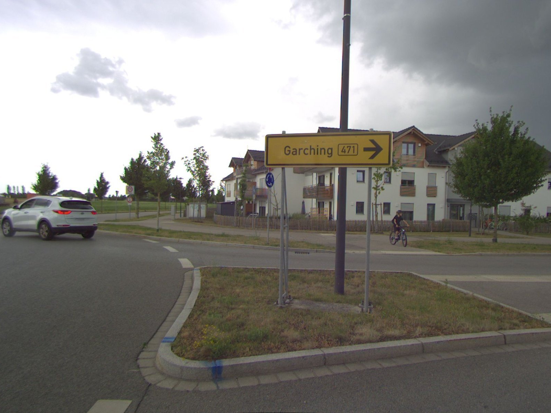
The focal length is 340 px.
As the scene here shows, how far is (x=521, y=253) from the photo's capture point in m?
12.8

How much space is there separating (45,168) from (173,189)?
21.4 meters

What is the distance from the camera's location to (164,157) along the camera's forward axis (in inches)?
745

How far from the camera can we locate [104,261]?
8.08 meters

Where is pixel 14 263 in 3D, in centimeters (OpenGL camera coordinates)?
(-571, -120, -748)

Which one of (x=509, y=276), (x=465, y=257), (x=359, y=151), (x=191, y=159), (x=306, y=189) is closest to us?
(x=359, y=151)

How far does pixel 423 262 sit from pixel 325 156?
665 centimetres

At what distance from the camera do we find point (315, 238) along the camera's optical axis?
54.9 ft

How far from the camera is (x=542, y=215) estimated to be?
3112 centimetres

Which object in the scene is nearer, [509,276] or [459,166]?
[509,276]

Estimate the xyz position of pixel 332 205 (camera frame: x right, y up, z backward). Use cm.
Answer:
(562, 11, -3362)

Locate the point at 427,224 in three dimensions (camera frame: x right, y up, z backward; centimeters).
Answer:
(1306, -150, -2900)

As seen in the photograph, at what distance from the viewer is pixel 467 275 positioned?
25.0 feet

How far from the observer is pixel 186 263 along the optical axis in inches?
318

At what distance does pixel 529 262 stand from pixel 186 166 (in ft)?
92.6

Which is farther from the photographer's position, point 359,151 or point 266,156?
point 266,156

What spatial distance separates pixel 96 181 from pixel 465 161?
169 ft

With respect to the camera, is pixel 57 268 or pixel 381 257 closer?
pixel 57 268

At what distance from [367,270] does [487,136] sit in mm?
14599

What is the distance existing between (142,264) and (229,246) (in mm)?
4282

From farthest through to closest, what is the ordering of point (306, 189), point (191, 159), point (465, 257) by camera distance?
point (306, 189)
point (191, 159)
point (465, 257)

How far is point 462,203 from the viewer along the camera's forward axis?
33971 mm

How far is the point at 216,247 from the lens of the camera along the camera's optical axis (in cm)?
1145
